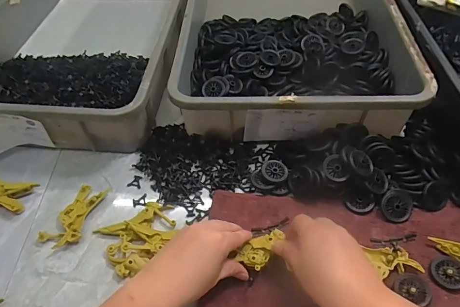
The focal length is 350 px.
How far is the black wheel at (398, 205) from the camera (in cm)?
44.1
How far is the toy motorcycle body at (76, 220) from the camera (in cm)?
47.2
